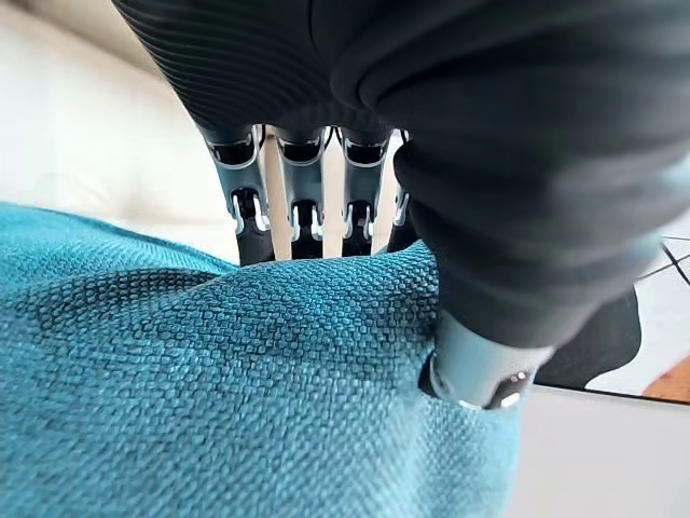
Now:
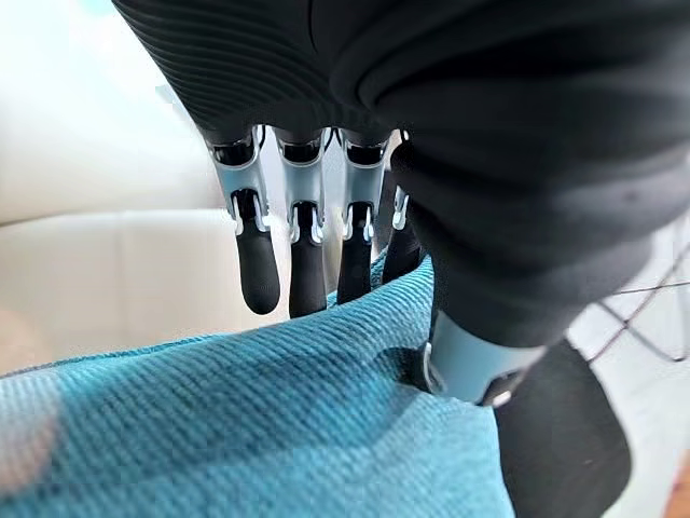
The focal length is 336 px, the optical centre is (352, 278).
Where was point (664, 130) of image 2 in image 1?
on the gripper
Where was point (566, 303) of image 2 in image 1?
on the gripper
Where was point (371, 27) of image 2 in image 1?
on the gripper
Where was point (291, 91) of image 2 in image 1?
on the gripper
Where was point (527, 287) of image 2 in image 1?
on the gripper
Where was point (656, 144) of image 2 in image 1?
on the gripper
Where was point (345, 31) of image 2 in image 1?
on the gripper
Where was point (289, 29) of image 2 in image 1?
on the gripper
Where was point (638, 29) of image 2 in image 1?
on the gripper
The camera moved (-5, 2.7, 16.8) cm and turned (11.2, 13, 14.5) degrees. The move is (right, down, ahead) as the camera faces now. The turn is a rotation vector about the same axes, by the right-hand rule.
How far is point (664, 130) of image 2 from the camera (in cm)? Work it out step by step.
Same point in image 1: it moves with the camera, so can't triangulate
Estimated depth ≈ 4.2 cm
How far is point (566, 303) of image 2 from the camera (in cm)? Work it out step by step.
Same point in image 1: it moves with the camera, so can't triangulate
Estimated depth ≈ 5.8 cm
